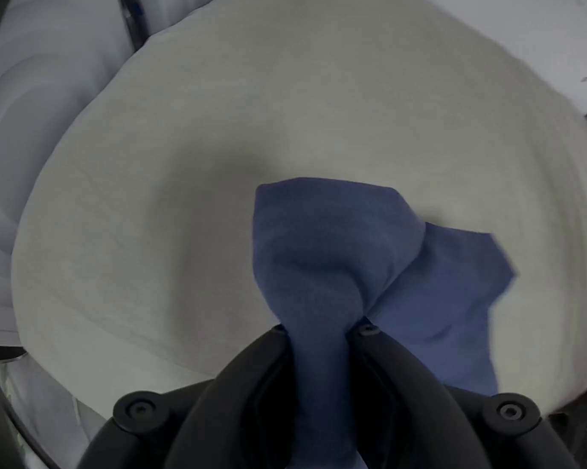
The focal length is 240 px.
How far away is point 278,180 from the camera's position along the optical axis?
0.187 metres

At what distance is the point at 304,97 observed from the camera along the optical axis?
21.5 cm

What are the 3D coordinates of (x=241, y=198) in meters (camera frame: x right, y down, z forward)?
(-0.040, -0.027, 0.180)

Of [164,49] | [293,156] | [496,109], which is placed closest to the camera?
[293,156]

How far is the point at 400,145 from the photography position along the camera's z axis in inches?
8.37

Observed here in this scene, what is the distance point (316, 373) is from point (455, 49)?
0.590m

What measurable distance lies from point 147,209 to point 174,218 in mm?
26

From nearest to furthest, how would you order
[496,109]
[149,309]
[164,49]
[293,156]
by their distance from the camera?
[149,309]
[293,156]
[164,49]
[496,109]

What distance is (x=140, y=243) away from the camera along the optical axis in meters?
0.163

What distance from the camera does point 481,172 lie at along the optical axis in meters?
0.219

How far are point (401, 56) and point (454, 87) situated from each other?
9.6 cm

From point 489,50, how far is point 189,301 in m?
0.902

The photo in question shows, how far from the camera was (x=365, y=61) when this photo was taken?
0.813ft

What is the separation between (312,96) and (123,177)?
19.4cm

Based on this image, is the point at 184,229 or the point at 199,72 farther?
the point at 199,72

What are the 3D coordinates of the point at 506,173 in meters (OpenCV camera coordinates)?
(0.277, -0.074, 0.226)

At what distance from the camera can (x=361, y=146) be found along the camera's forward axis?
0.206 m

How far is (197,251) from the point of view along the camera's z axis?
0.167 metres

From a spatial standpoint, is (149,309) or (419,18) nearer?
(149,309)

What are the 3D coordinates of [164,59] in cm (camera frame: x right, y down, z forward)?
(-16.4, -20.1, 21.4)

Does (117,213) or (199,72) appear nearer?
(117,213)

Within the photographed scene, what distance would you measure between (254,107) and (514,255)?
0.320m

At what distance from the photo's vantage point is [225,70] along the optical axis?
8.49 inches
